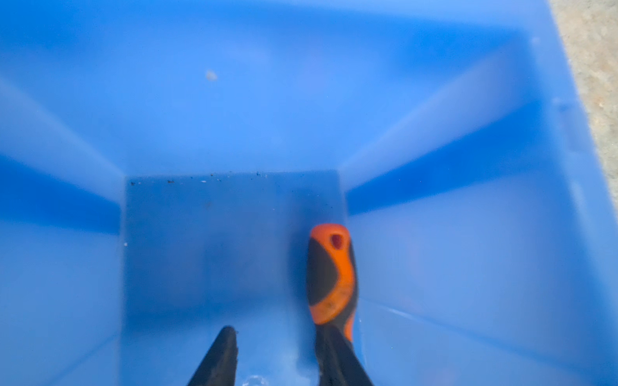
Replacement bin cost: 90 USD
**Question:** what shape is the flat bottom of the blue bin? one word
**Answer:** Rectangular

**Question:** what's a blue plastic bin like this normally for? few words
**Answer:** storing or carrying things

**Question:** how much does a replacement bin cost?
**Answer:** A replacement bin costs 90 USD.

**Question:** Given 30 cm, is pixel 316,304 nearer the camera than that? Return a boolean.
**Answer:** True

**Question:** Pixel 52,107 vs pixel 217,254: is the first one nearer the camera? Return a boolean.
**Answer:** True

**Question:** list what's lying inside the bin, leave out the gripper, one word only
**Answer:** Tool

